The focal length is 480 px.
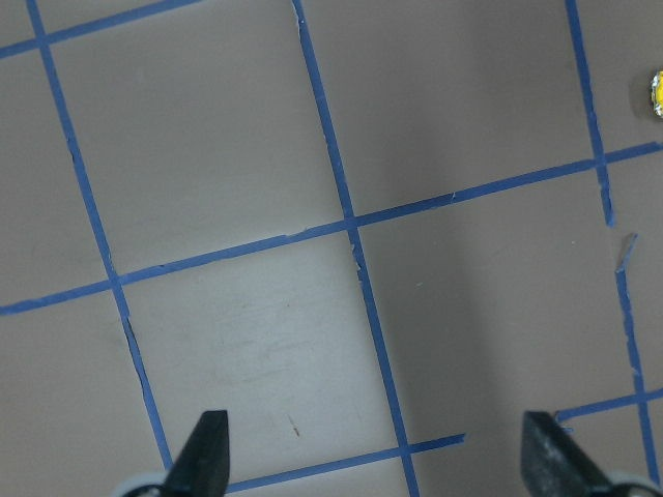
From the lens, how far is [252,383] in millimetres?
489

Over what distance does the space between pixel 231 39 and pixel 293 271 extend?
0.23m

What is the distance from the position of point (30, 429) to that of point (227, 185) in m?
0.33

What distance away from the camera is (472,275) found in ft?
1.54

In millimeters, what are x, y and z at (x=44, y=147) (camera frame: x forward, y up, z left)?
(464, 97, 284)

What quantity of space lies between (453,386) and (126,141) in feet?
1.32

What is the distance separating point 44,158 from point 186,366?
24.7 centimetres

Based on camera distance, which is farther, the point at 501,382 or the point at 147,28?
the point at 501,382

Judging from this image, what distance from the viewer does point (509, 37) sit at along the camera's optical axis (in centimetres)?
44.2

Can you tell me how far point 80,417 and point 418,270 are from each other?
0.38 metres

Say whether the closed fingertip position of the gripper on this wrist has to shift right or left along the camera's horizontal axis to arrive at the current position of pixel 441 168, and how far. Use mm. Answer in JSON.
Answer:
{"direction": "right", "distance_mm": 89}

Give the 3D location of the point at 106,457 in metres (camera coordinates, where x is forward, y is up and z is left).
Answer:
(0.502, -0.220, 0.242)

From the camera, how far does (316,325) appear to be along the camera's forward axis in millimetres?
480

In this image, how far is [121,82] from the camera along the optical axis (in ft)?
1.49

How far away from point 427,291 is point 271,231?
0.16 m

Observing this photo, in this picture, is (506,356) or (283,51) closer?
(283,51)

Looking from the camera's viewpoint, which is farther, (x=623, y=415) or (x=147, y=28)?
(x=623, y=415)

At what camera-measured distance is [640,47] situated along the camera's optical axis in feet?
1.44

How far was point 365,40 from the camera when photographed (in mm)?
445

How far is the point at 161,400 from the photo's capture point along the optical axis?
49.3 cm

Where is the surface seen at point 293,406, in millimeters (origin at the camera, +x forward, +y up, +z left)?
(491, -163, 43)

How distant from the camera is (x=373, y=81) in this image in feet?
1.48

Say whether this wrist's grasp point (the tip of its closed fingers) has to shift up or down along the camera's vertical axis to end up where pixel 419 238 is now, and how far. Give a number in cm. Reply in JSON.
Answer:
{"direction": "up", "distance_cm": 6.7}

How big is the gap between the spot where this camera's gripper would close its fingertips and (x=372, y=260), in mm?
314

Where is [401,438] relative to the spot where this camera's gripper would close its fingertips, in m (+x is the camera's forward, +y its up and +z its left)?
(0.331, -0.138, -0.055)
